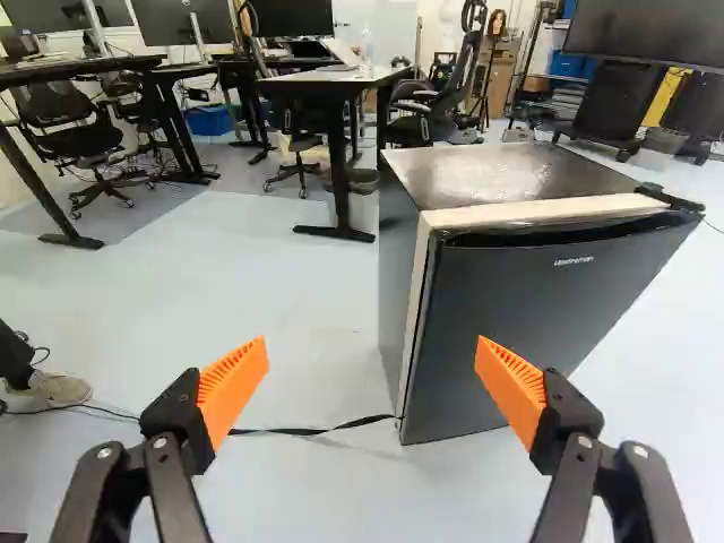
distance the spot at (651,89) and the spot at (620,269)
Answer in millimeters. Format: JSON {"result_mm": 4011}
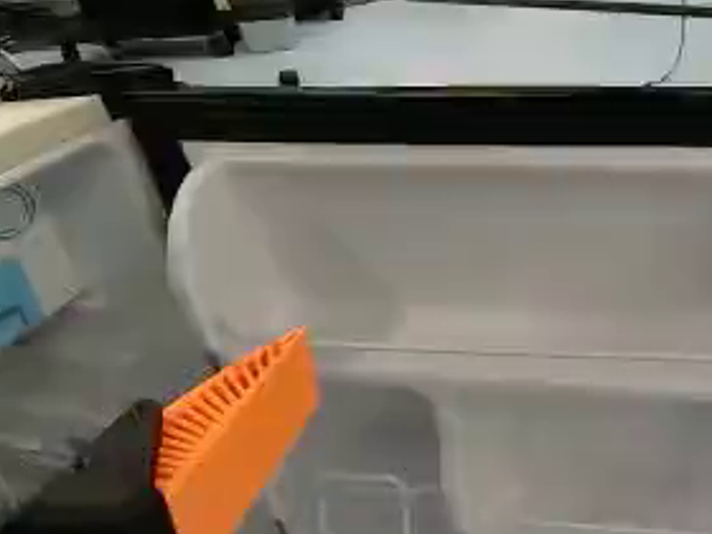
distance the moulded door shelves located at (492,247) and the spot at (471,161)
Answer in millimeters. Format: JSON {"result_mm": 65}
